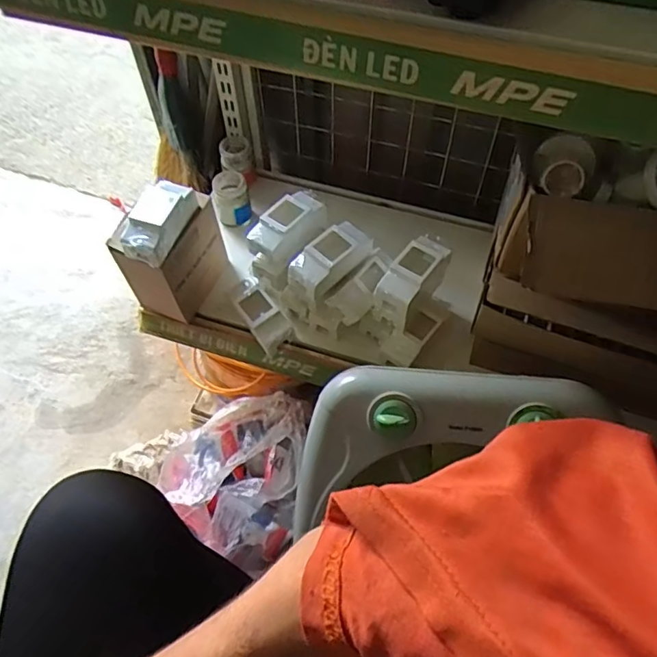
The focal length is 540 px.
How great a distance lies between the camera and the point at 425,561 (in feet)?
0.570

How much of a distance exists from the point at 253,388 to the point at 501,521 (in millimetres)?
736

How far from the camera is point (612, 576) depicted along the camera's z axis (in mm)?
142

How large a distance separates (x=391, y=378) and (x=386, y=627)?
430 millimetres

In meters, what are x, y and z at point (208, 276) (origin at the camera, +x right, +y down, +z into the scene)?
(-0.165, -0.071, 0.749)

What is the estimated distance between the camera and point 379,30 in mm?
358

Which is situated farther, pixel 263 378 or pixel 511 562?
pixel 263 378

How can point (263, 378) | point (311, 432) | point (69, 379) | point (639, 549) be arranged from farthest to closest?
point (69, 379) > point (263, 378) > point (311, 432) > point (639, 549)

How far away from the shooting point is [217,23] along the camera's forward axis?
38.3cm

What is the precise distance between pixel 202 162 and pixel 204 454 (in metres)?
0.572

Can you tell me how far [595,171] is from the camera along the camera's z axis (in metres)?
0.514

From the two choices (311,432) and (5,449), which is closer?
(311,432)

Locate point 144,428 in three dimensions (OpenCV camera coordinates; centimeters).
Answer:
(-38.2, 20.6, 112.9)

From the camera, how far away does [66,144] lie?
1.819 m

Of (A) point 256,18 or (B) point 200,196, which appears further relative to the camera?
(B) point 200,196

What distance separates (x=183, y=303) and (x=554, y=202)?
461mm

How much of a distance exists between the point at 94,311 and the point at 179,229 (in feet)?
2.512

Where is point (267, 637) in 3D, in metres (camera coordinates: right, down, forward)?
(-0.022, 0.113, 0.199)

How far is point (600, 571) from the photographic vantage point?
144 millimetres

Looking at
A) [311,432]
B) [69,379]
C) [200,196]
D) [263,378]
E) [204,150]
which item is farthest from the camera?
[69,379]

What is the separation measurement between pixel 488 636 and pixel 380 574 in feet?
0.130

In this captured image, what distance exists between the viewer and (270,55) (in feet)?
1.250

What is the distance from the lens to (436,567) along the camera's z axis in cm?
17.0
